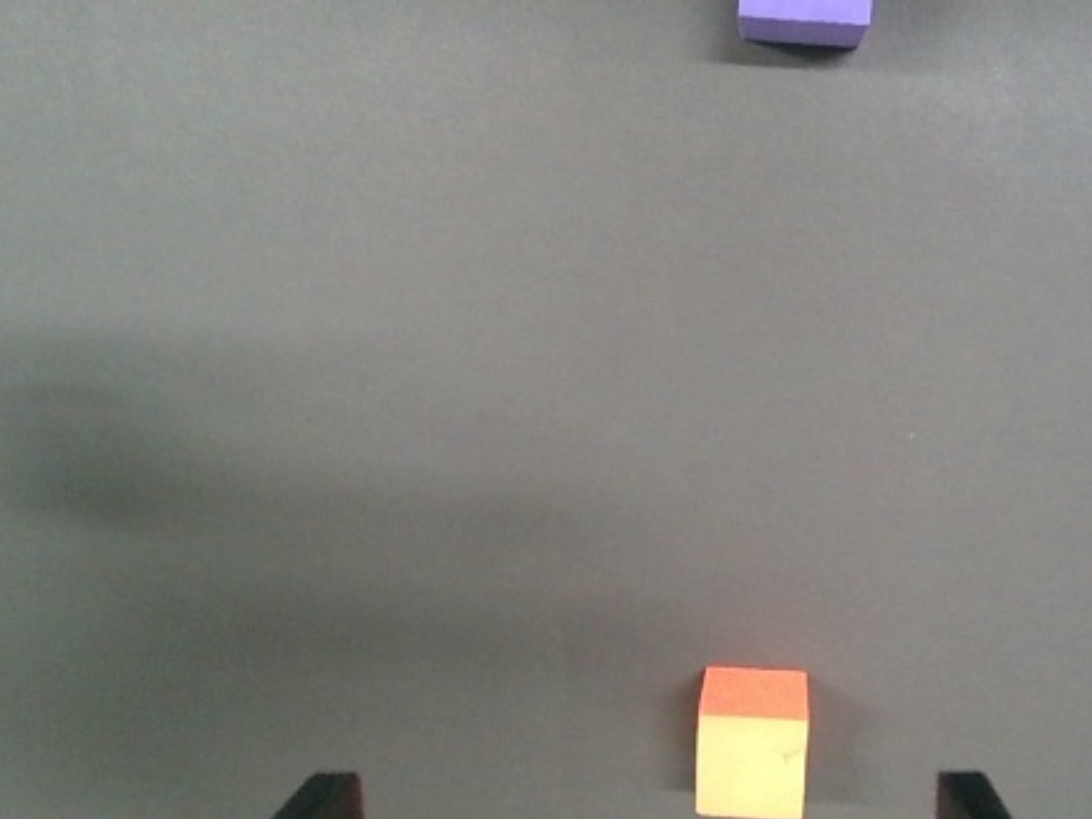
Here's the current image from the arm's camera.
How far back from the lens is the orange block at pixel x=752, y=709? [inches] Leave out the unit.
21.5
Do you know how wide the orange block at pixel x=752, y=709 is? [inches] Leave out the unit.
2.4
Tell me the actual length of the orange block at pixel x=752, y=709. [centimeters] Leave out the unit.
8.4
